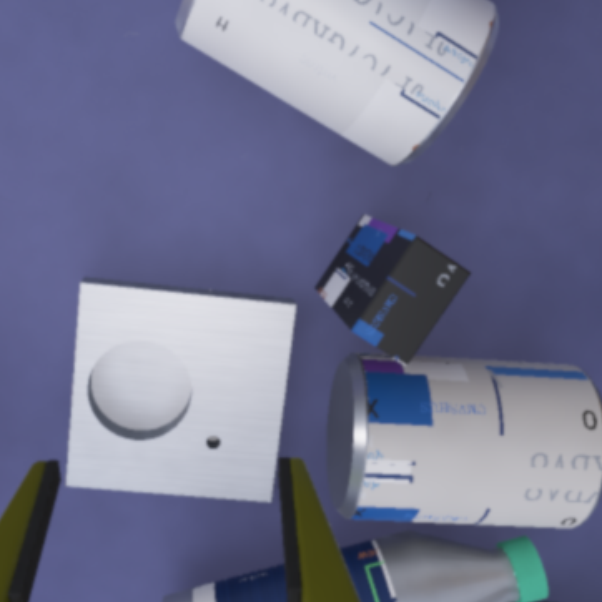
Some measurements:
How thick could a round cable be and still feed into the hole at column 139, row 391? 4.8 cm.
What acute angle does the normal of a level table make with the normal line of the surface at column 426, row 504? 31°.
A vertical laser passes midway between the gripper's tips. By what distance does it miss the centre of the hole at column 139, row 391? 6.5 cm.
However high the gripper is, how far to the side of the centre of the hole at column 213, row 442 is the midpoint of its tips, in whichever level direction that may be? 8.8 cm.
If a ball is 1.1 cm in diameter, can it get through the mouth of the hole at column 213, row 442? No.
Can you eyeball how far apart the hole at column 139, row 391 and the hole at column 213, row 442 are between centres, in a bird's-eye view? 4.2 cm.
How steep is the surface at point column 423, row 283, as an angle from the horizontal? 0°.
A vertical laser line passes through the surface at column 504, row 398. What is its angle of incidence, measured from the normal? 49°.
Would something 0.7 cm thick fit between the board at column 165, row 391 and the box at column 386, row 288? Yes.
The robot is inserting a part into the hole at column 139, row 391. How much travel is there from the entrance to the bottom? 1.5 cm.
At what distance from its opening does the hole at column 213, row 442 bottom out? 1.2 cm.
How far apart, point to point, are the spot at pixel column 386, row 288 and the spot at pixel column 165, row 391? 14.5 cm.
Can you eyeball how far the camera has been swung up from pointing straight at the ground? 12°.
